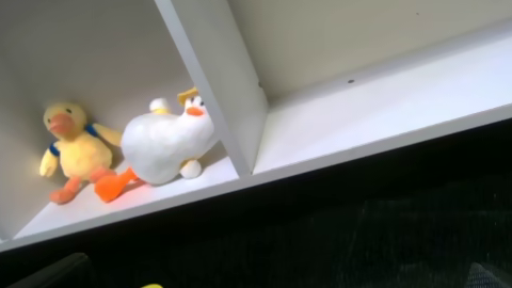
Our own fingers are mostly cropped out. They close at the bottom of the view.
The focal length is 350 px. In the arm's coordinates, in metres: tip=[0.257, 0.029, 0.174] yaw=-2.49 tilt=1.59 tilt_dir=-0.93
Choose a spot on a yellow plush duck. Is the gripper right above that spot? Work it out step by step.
Yellow plush duck: at (85, 155)
Spot straight below the gripper: below the picture
Offset right in the picture ~ -0.263 m
Offset up in the picture ~ 0.328 m
Picture right, in the arm's axes = (cos(yaw), sin(yaw)) = (cos(-2.49), sin(-2.49)) = (-0.795, -0.606)
Picture up, in the arm's axes = (-sin(yaw), cos(yaw)) = (0.606, -0.795)
Move = offset right * picture right + offset up * picture up = -0.263 * (-0.795, -0.606) + 0.328 * (0.606, -0.795) = (0.408, -0.101) m
Goal = tip + move = (0.257, 0.029) + (0.408, -0.101) = (0.665, -0.072) m
Distance to move = sqrt(0.408**2 + (-0.101)**2) = 0.420 m
Lined up (within 0.02 m)? 0.420 >= 0.02, so no
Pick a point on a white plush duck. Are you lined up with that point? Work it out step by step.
White plush duck: at (169, 139)
Spot straight below the gripper: below the picture
Offset right in the picture ~ -0.114 m
Offset up in the picture ~ 0.246 m
Picture right, in the arm's axes = (cos(yaw), sin(yaw)) = (cos(-2.49), sin(-2.49)) = (-0.795, -0.606)
Picture up, in the arm's axes = (-sin(yaw), cos(yaw)) = (0.606, -0.795)
Move = offset right * picture right + offset up * picture up = -0.114 * (-0.795, -0.606) + 0.246 * (0.606, -0.795) = (0.240, -0.126) m
Goal = tip + move = (0.257, 0.029) + (0.240, -0.126) = (0.497, -0.097) m
Distance to move = sqrt(0.240**2 + (-0.126)**2) = 0.271 m
Lined up (within 0.02 m)? 0.271 >= 0.02, so no
